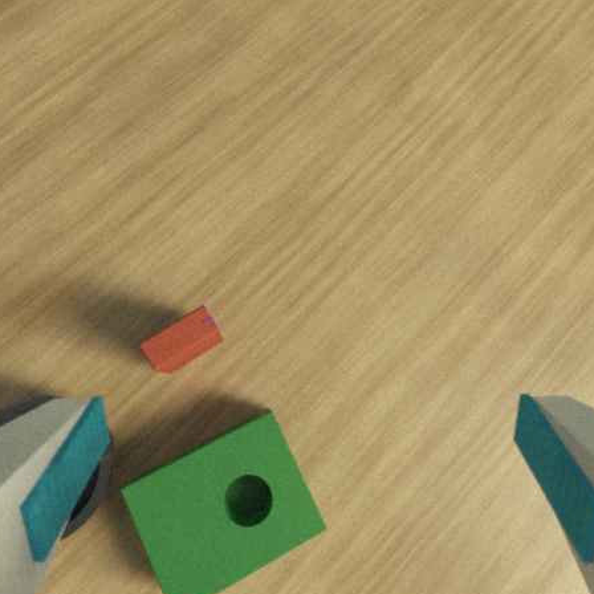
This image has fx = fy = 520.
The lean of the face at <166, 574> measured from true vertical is 90 degrees.
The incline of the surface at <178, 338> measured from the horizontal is 0 degrees.
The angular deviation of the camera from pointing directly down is 11 degrees.
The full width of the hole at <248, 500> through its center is 2.0 cm.
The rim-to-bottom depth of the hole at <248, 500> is 1.7 cm.
